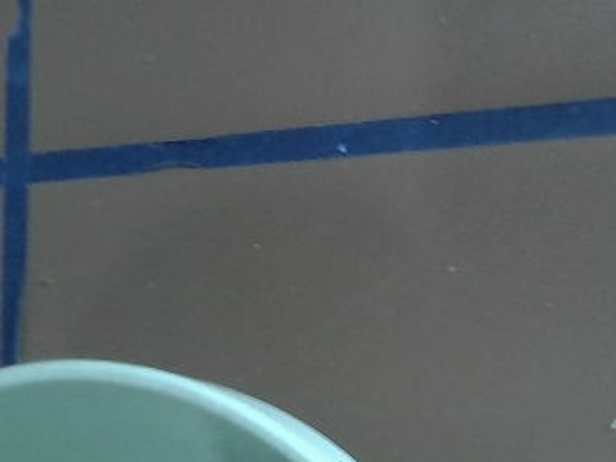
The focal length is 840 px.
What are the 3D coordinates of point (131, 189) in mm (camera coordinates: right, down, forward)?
(-55, -13, 271)

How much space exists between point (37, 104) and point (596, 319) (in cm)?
19.2

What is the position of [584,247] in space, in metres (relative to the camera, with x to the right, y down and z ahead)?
(0.073, 0.004, 0.216)

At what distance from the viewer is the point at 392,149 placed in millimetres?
240

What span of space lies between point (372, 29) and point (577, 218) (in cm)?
8.2

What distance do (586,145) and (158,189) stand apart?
0.130m

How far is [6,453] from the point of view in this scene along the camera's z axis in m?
0.187

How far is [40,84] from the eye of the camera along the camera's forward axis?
289 mm

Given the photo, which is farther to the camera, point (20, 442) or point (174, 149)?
point (174, 149)

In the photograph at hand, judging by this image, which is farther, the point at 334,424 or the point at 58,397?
the point at 334,424

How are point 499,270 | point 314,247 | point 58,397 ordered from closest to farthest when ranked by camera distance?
point 58,397
point 499,270
point 314,247

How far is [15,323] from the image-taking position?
11.08 inches

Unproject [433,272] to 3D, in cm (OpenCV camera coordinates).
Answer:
(3.5, 1.2, 23.0)

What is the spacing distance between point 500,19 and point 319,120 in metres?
0.059

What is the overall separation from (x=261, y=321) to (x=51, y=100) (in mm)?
105

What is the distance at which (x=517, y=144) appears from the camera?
22.6 cm

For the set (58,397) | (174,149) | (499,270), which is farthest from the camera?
(174,149)

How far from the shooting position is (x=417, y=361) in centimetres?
22.9

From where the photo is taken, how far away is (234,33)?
26.4cm

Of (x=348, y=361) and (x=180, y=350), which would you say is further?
(x=180, y=350)

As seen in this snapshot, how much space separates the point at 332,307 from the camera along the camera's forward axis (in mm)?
241

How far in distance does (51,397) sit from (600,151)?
14.8 cm

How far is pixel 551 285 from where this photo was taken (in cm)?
21.8
